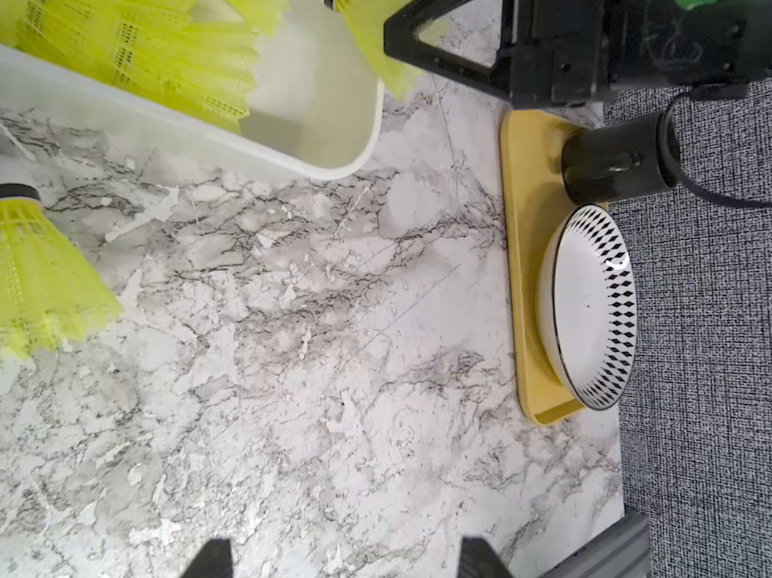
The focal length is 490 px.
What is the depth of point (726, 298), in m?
0.62
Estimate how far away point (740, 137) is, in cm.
61.2
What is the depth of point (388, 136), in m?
0.39
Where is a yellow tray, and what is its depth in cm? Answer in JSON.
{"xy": [535, 136], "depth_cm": 52.6}
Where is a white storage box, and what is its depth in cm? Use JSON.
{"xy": [310, 130], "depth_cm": 32.3}
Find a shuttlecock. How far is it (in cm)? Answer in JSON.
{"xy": [37, 300], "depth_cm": 19.7}
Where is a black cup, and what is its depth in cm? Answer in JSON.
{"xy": [612, 163], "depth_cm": 52.2}
